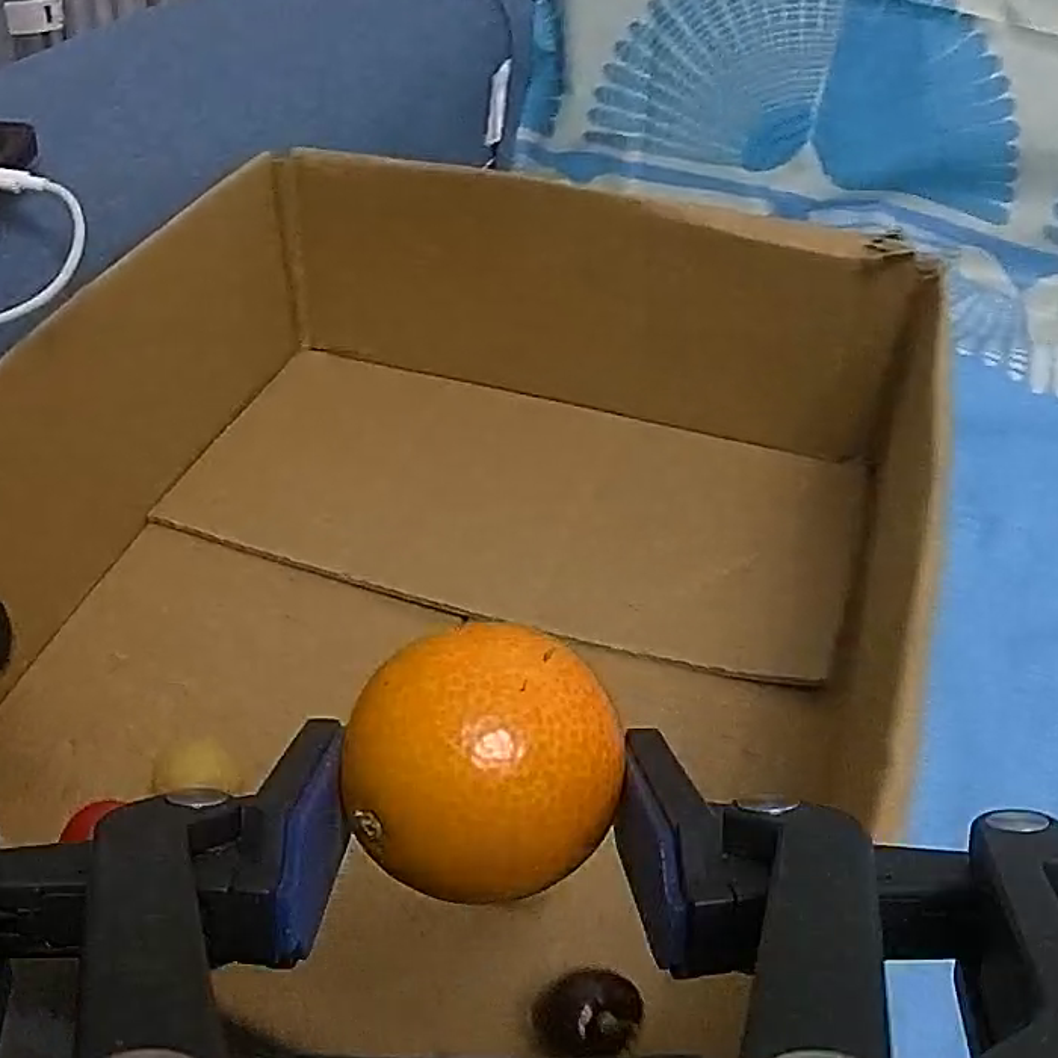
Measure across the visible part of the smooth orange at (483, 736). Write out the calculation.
Real size ~ 3.4 cm
Endpoints: (483, 621), (483, 906)
Size in pixels = 906 - 621 = 285 px
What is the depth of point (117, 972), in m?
0.07
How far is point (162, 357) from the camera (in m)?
0.42
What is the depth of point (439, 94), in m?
0.62
